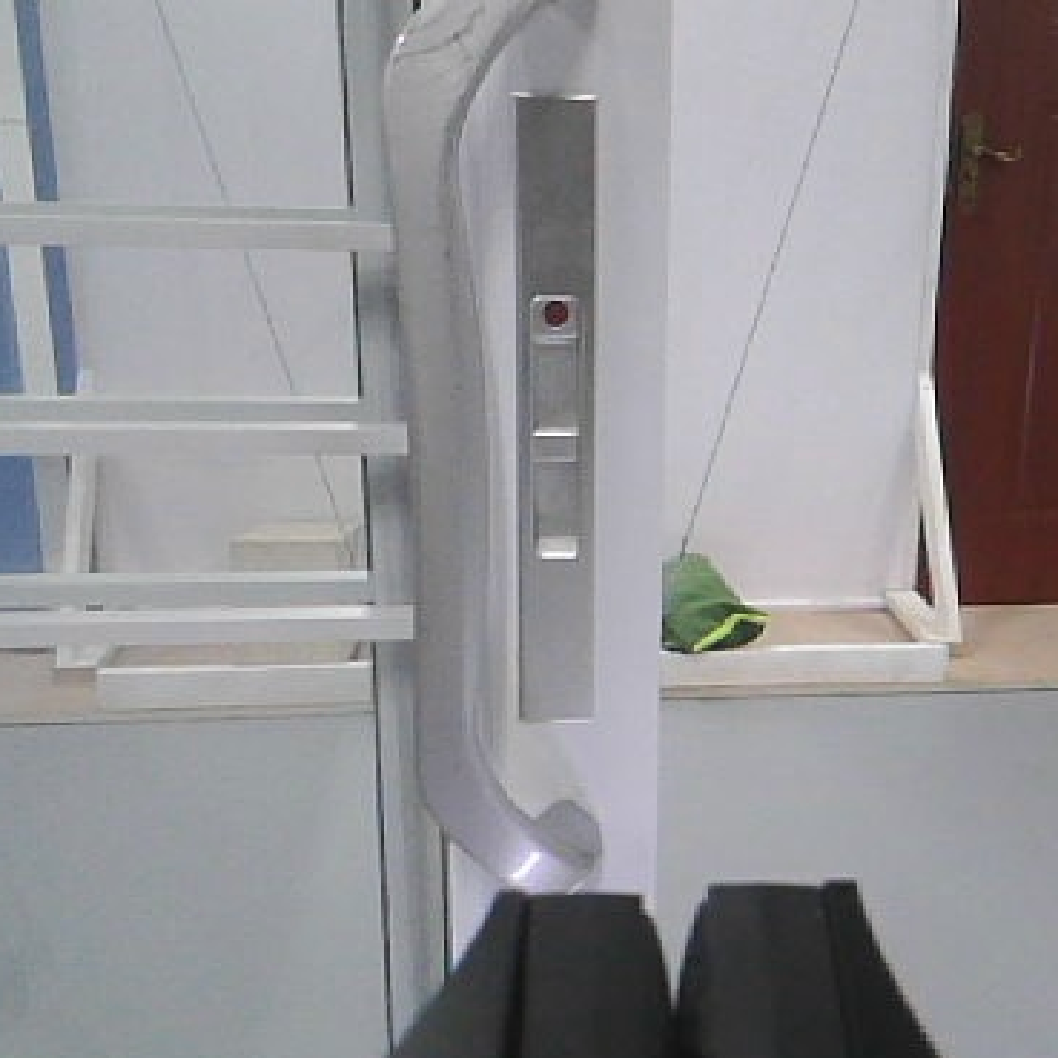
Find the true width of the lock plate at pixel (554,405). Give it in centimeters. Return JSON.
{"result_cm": 2.5}
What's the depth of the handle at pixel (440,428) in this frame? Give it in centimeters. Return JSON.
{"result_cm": 46.9}
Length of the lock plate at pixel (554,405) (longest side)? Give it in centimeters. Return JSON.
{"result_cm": 21.3}
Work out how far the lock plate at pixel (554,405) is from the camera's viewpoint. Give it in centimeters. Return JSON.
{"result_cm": 48.5}
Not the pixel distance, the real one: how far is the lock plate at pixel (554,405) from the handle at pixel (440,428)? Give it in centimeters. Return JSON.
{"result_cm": 4.1}
